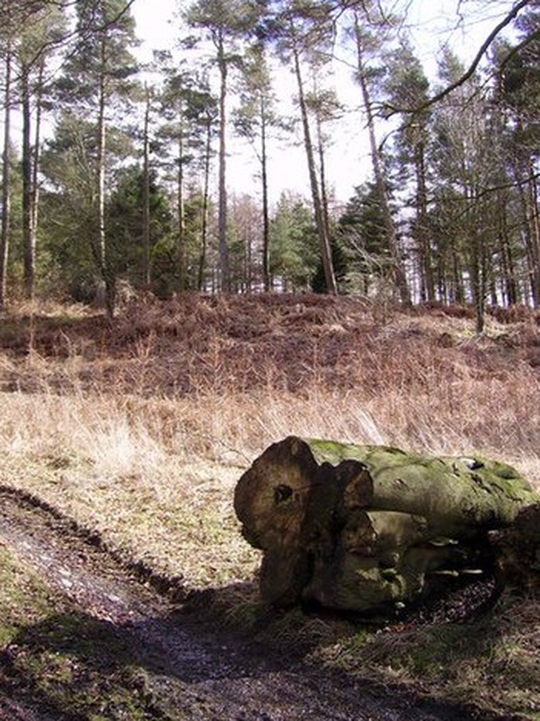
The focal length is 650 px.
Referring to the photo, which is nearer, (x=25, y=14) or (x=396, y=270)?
(x=25, y=14)

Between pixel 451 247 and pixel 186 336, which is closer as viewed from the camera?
pixel 451 247

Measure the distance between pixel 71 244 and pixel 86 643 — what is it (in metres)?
23.6

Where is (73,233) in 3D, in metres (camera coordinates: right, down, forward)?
(-6.99, -4.52, 23.11)

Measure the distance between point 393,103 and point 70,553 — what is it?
3.59 metres

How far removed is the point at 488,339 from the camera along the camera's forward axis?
17.4m

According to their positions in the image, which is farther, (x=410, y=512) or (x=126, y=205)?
(x=126, y=205)

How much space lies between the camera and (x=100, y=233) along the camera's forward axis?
21603 mm

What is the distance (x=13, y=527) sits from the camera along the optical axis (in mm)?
4753

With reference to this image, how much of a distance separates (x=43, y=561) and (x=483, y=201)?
4.29 metres

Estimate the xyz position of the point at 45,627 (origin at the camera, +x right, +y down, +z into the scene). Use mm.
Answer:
(-1046, 1241, 3128)

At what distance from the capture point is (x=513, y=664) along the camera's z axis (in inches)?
98.5

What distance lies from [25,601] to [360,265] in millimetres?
18904

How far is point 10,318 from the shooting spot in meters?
19.9

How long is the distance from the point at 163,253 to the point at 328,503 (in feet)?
99.0

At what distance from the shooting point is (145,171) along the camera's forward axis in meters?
27.5

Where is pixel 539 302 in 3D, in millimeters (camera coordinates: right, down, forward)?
(12688, -2722, 30266)

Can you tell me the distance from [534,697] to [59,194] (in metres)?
27.0

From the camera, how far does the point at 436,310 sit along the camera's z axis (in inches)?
835

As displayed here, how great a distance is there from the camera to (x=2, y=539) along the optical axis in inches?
169

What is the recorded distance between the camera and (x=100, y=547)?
4.45m

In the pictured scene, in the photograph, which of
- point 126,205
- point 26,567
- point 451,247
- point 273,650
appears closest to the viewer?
point 273,650

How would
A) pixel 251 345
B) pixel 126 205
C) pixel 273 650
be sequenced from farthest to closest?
1. pixel 126 205
2. pixel 251 345
3. pixel 273 650
